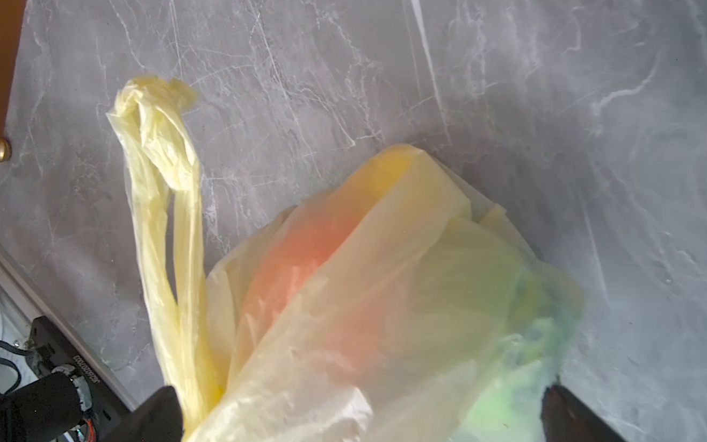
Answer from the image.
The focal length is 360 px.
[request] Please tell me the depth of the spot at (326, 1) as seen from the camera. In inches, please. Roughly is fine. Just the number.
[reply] 10
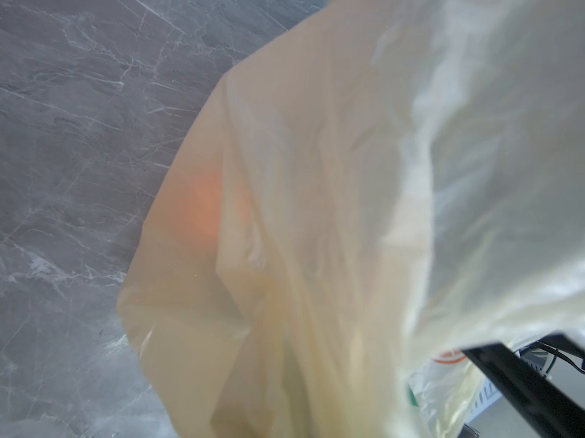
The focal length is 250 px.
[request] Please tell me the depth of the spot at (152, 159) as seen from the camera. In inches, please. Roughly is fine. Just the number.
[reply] 8
